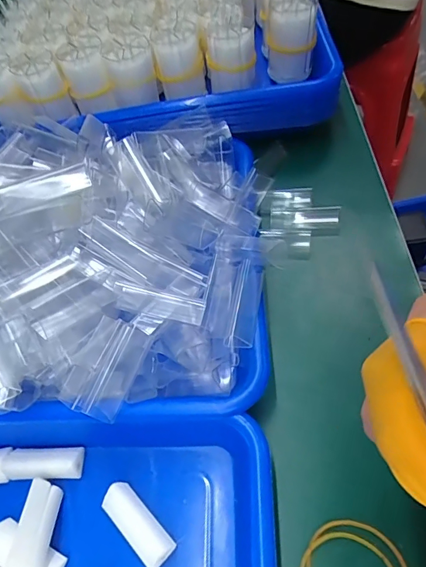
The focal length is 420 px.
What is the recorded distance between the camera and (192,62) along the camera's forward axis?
0.369 m

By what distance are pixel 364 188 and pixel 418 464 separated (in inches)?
11.58

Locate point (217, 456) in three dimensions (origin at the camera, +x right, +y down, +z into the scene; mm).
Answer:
(3, 103, 244)

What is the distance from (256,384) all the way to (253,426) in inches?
0.90

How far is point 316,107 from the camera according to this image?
36.9cm

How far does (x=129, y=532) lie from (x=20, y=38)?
42.1 centimetres

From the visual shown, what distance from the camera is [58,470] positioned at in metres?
0.242

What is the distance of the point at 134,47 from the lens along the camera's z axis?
348mm

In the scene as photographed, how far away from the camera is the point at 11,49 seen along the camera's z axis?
15.00 inches

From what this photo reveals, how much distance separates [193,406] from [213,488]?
1.91 inches

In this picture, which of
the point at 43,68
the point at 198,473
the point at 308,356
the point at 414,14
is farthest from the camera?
the point at 414,14

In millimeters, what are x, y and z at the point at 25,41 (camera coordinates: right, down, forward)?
(-172, -221, 385)

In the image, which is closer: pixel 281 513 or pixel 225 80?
pixel 281 513

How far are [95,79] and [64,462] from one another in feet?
1.023

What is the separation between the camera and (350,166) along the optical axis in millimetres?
383

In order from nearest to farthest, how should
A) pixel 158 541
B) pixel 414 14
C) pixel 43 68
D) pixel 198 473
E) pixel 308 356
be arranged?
pixel 158 541 < pixel 198 473 < pixel 308 356 < pixel 43 68 < pixel 414 14

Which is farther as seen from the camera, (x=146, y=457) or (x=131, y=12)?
(x=131, y=12)

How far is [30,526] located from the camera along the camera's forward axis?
0.224m

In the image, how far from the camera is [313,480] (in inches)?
9.49

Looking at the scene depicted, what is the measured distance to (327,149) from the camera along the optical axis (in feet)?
1.263

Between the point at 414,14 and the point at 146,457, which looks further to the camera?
the point at 414,14

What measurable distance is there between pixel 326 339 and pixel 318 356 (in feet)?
0.050

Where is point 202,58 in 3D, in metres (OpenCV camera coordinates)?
(-0.010, -0.197, 0.374)
